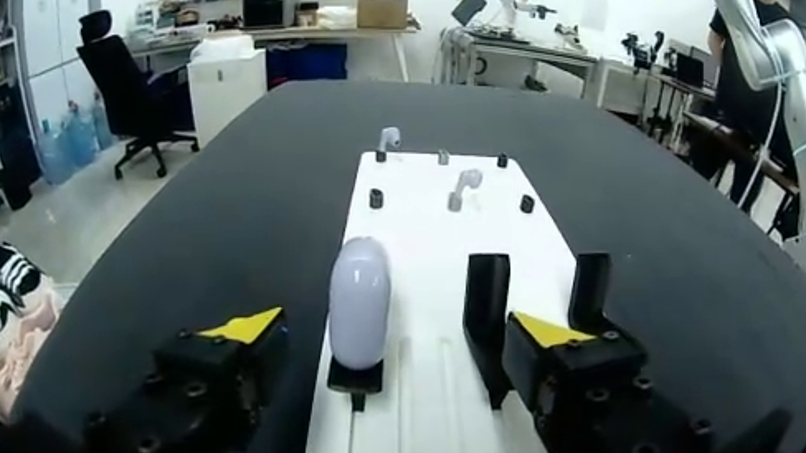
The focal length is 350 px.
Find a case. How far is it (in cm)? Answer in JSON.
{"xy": [357, 303], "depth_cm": 11.8}
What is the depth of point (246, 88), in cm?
195.0
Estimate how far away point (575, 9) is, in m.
2.635
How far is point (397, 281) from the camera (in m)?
0.199
